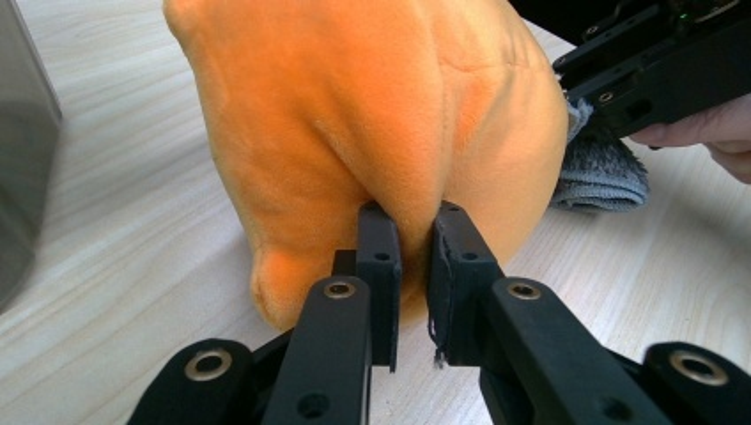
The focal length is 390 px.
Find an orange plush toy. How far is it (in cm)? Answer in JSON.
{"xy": [372, 115], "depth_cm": 10.0}
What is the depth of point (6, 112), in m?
0.133
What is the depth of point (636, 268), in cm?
19.6
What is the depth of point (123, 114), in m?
0.196
